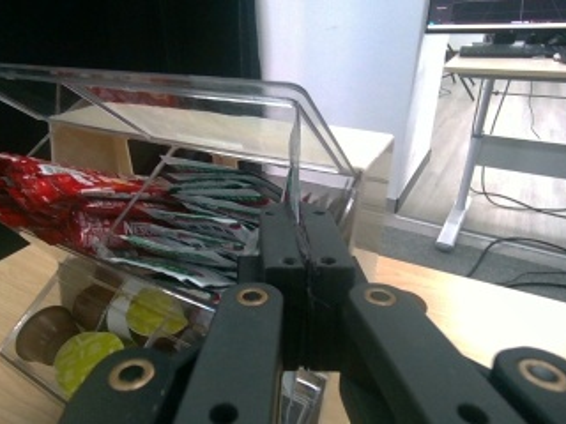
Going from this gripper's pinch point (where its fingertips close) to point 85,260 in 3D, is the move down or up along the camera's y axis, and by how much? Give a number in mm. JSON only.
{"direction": "down", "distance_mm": 22}

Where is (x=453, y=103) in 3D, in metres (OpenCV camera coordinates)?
(1.618, -1.036, 3.750)

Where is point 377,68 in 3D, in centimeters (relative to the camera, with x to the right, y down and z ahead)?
(41.3, -63.3, 171.1)

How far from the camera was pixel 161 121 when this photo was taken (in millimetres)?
209

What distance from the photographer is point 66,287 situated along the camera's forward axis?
0.35 metres

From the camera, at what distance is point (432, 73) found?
6.587ft

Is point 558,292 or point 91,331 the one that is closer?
point 91,331

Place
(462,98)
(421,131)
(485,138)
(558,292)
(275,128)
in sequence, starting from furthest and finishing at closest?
(462,98) > (421,131) > (485,138) > (558,292) > (275,128)

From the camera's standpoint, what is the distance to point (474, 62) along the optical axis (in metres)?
1.41

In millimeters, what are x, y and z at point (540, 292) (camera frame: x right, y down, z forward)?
(961, 301, 1492)

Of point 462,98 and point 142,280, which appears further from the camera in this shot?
point 462,98

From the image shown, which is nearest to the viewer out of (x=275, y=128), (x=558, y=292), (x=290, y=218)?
(x=290, y=218)

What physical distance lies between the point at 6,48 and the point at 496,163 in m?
1.87

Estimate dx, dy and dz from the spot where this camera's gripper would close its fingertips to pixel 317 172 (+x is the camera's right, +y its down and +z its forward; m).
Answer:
(0.016, -0.028, 0.094)

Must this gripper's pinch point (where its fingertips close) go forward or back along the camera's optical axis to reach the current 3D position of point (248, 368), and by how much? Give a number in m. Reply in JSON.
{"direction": "back", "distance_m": 0.061}

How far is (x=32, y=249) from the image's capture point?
574mm

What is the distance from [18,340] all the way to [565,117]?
3845 mm

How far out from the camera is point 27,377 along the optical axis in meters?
0.29

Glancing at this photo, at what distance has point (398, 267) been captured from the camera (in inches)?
21.13

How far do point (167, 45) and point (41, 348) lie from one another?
4.574 feet

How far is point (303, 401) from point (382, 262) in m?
0.34

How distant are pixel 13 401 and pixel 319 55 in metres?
1.75

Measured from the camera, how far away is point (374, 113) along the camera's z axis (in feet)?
5.94

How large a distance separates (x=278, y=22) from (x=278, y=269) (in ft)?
6.34

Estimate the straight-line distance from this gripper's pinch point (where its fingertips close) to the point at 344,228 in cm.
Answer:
9.0

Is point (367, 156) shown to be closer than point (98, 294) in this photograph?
Yes

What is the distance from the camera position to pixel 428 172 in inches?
94.14
